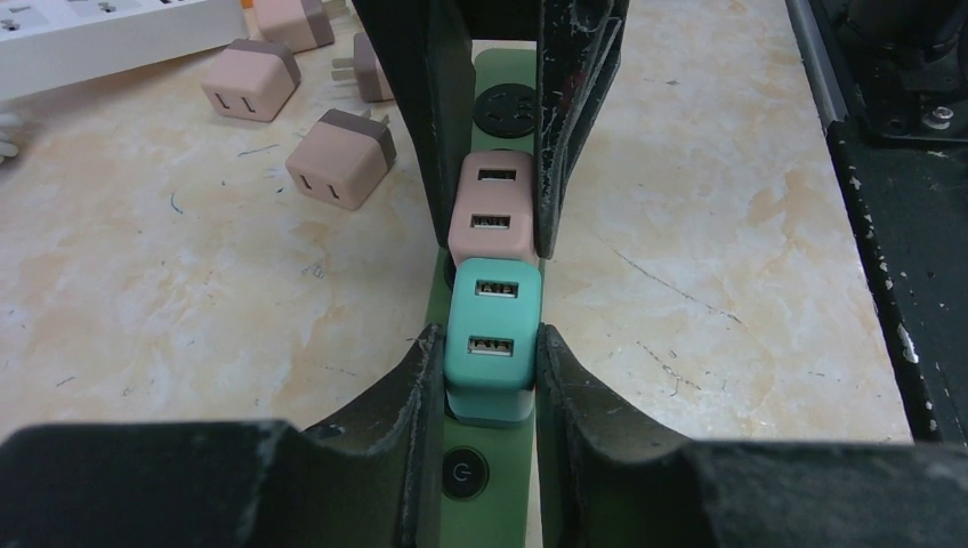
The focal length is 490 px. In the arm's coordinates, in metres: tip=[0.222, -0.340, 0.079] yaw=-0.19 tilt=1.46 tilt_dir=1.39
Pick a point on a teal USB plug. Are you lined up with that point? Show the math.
Teal USB plug: pixel (495, 303)
Going straight down, the gripper lands at: (492, 338)
Offset right in the picture ~ 0.002 m
Offset up in the picture ~ 0.004 m
Picture right, in the arm's axes = (cos(yaw), sin(yaw)) = (cos(-0.19), sin(-0.19)) = (0.982, -0.189)
Picture up, in the arm's axes = (-sin(yaw), cos(yaw)) = (0.189, 0.982)
Move = offset right * picture right + offset up * picture up = 0.002 * (0.982, -0.189) + 0.004 * (0.189, 0.982) = (0.003, 0.004) m
New position = tip + move = (0.222, -0.340) + (0.003, 0.004) = (0.225, -0.336) m
Distance to move = sqrt(0.003**2 + 0.004**2) = 0.005 m
Lined up (within 0.02 m)? 0.005 < 0.02, so yes
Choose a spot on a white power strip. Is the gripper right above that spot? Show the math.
White power strip: pixel (72, 40)
Going straight down, the gripper lands at: (492, 338)
Offset right in the picture ~ -0.249 m
Offset up in the picture ~ 0.206 m
Picture right, in the arm's axes = (cos(yaw), sin(yaw)) = (cos(-0.19), sin(-0.19)) = (0.982, -0.189)
Picture up, in the arm's axes = (-sin(yaw), cos(yaw)) = (0.189, 0.982)
Move = offset right * picture right + offset up * picture up = -0.249 * (0.982, -0.189) + 0.206 * (0.189, 0.982) = (-0.206, 0.249) m
New position = tip + move = (0.222, -0.340) + (-0.206, 0.249) = (0.016, -0.091) m
Distance to move = sqrt((-0.206)**2 + 0.249**2) = 0.323 m
Lined up (within 0.02 m)? 0.323 >= 0.02, so no
